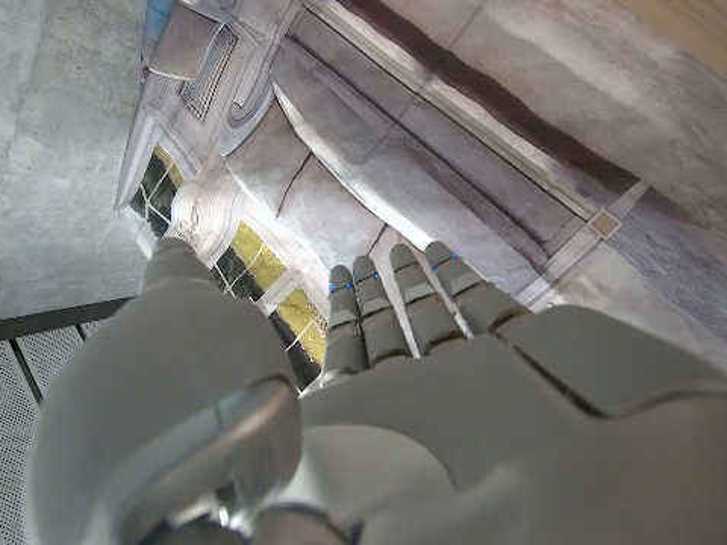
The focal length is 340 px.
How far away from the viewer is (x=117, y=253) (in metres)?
1.23

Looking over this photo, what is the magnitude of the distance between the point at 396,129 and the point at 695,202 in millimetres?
375

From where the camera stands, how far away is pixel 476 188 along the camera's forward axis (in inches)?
19.47

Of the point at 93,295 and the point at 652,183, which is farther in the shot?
the point at 93,295

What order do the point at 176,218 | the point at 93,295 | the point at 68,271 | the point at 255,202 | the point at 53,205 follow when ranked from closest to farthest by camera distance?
the point at 255,202 < the point at 176,218 < the point at 53,205 < the point at 68,271 < the point at 93,295

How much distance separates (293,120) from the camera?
2.092 feet

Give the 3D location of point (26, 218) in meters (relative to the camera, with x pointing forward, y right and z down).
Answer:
(0.894, -0.979, -0.144)

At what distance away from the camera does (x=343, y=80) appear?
594 mm

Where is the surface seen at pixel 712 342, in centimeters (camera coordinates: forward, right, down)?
(41.4, 38.8, 7.3)

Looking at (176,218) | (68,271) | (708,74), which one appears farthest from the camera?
(68,271)

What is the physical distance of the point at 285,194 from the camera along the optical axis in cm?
62.8

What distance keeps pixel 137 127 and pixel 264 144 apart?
44.3cm

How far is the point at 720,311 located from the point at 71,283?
1.67m

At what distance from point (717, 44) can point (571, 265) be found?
9.60 inches

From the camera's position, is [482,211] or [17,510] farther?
[17,510]

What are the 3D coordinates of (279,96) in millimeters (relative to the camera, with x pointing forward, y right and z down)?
(653, -167, -317)

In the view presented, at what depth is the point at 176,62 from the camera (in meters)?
0.77

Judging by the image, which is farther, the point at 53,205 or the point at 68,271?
the point at 68,271

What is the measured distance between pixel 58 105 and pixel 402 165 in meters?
0.87

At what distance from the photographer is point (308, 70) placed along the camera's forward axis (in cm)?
62.3

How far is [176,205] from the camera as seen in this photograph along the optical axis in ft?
2.57

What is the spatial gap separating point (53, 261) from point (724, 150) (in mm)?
1587

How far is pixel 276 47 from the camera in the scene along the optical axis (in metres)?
0.65
